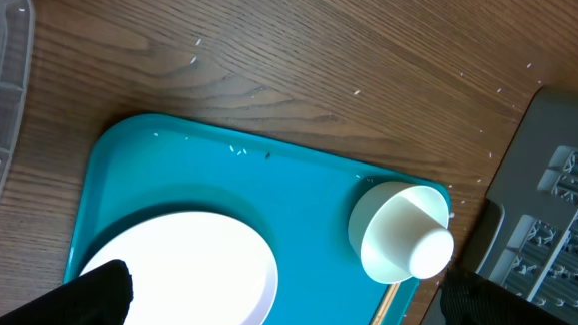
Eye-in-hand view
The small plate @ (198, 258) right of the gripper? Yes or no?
no
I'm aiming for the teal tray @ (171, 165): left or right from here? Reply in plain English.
The teal tray @ (171, 165) lies to the gripper's left.
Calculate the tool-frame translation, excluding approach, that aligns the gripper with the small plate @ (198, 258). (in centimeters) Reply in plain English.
Aligning the claw with the small plate @ (198, 258) in the gripper's frame takes 8.4 cm to the left and 14.4 cm down.
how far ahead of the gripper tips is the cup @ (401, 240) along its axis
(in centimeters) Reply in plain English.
Along where the gripper points, the separation between its tips and the cup @ (401, 240) is 18.1 cm.
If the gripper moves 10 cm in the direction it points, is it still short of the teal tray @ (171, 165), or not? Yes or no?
yes
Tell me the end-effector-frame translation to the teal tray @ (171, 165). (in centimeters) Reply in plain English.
Using the gripper's own axes, the move from the fingertips to the teal tray @ (171, 165) is 9.9 cm to the left, 5.2 cm down and 17.8 cm forward.
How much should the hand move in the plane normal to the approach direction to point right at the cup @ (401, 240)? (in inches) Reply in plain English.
The sideways and vertical offset from the gripper's axis to the cup @ (401, 240) is 4.4 in to the right and 5.3 in down.
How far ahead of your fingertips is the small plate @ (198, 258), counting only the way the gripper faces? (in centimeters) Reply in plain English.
Along the tool axis, the small plate @ (198, 258) sits beyond the tool tip by 16.5 cm.
